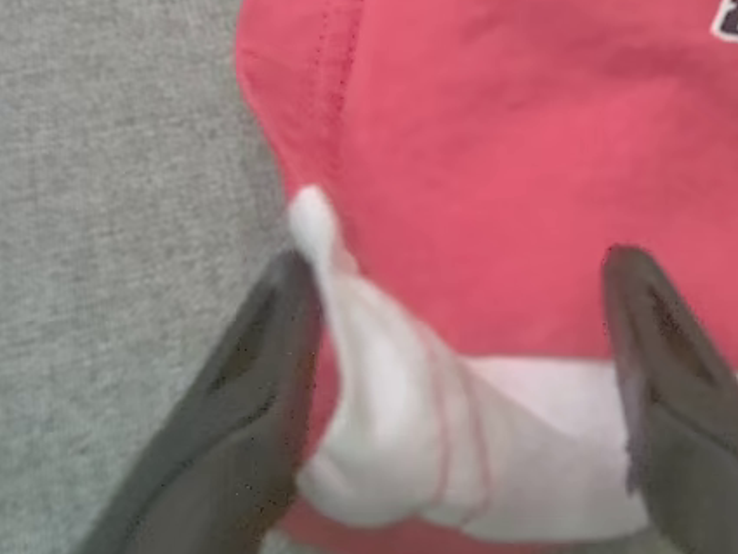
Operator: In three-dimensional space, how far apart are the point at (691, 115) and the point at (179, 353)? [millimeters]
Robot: 76 millimeters.
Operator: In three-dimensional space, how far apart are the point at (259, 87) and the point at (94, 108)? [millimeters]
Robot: 29 millimeters.
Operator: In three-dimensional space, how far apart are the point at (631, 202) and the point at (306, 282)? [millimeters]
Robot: 45 millimeters.
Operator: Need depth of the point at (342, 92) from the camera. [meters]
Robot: 0.121 meters.
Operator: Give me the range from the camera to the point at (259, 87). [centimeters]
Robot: 12.2 centimeters.
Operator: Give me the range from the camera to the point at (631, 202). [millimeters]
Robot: 110 millimeters.
